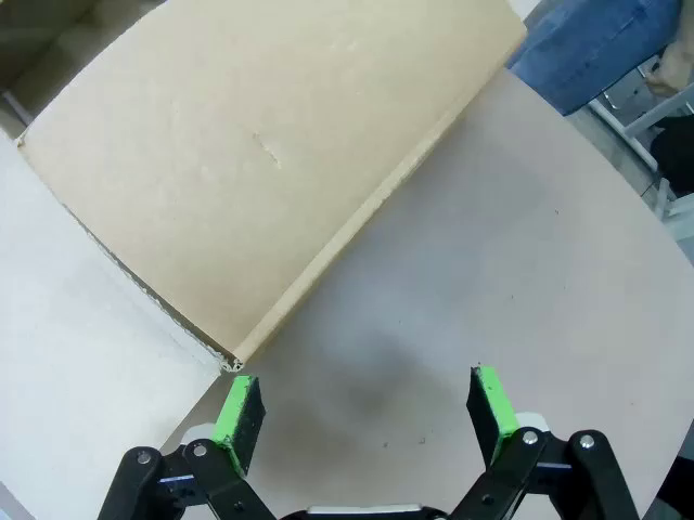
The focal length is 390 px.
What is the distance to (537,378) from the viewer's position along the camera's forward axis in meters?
0.27

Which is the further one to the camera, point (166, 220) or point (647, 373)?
point (647, 373)

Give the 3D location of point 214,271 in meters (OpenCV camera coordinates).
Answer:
(-0.048, 0.001, 0.138)

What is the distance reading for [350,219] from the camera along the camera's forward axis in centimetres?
15.6

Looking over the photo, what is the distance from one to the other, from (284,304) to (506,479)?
10.0 cm

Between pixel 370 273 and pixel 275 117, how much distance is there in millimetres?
142

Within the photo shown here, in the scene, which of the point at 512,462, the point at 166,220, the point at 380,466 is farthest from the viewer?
the point at 380,466

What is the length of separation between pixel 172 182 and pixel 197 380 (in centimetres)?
7.8

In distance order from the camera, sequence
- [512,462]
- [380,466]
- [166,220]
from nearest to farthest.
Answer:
[512,462]
[166,220]
[380,466]

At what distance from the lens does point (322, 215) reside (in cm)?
15.1

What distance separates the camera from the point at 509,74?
305 millimetres

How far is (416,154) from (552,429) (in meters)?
0.24

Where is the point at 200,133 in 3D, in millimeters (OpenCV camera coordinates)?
(-53, -49, 130)

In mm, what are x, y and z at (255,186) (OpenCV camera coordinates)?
(-34, -30, 140)

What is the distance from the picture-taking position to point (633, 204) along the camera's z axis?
11.97 inches

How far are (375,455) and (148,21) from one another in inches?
10.75

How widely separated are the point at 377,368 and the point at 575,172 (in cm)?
23.8

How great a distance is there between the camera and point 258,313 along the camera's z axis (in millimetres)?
145

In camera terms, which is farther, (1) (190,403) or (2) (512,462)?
(1) (190,403)

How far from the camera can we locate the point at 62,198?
113 millimetres

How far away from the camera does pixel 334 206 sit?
15.3 centimetres

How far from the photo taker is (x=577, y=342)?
0.27 m

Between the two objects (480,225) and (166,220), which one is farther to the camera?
(480,225)
